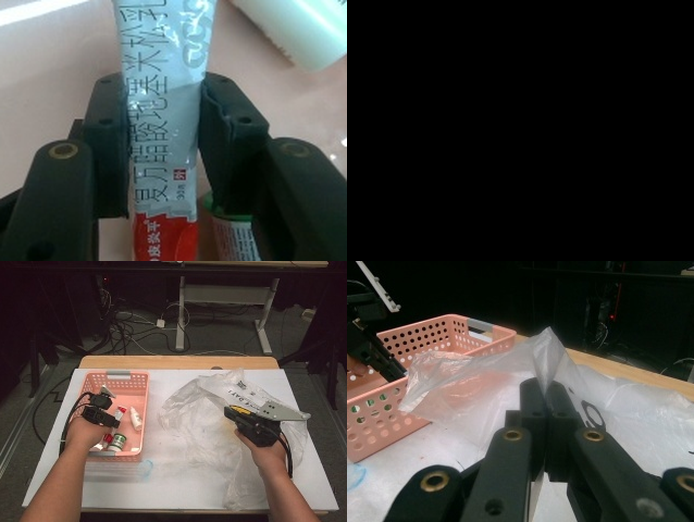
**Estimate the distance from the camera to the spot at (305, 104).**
0.144 meters

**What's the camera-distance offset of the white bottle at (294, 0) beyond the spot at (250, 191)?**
0.030 meters

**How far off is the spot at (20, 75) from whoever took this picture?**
0.123 meters

